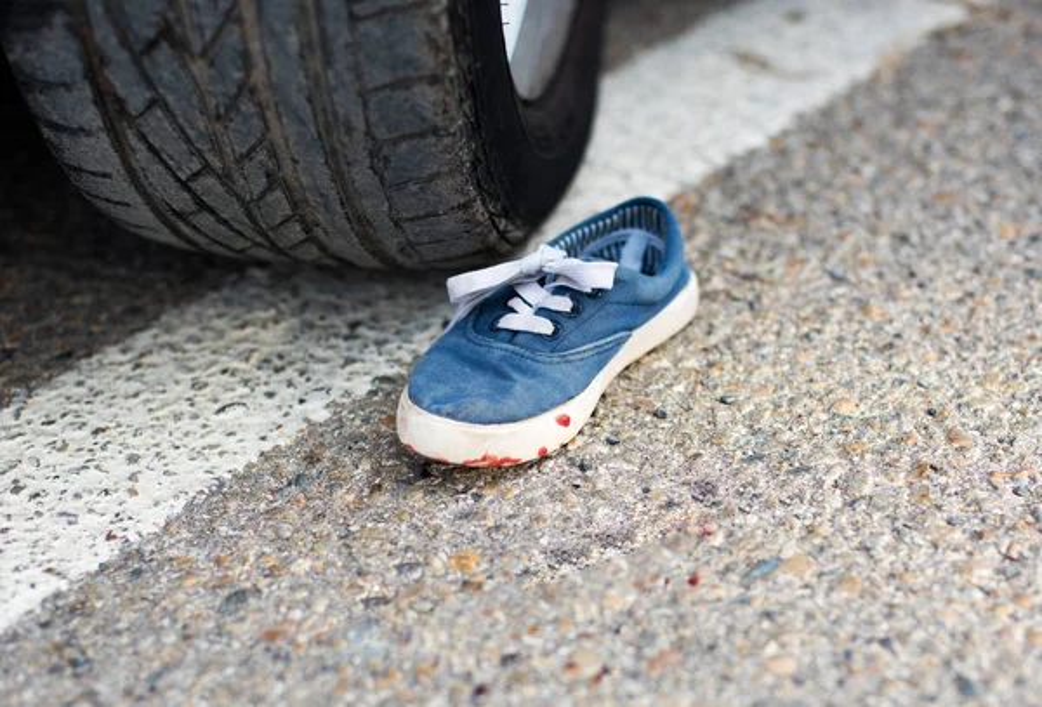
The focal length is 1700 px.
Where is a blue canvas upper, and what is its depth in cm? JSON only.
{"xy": [579, 337], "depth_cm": 72.7}
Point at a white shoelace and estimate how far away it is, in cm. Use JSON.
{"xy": [530, 287], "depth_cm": 73.5}
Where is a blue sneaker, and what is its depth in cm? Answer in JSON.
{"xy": [547, 337], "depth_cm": 72.2}
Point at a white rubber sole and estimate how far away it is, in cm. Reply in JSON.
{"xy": [537, 426], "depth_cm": 69.5}
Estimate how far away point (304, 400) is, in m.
0.755
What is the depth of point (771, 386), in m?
0.752
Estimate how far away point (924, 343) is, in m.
0.778
